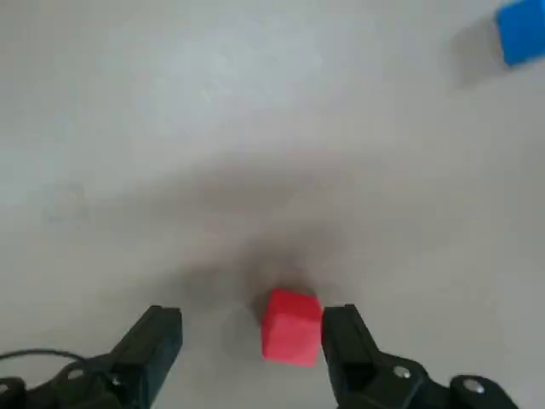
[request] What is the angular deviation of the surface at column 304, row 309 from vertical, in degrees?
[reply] 5 deg
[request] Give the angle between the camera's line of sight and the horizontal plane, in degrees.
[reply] 77 deg
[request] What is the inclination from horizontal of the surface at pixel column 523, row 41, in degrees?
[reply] 77 deg
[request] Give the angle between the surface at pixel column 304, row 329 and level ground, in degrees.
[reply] 5 deg
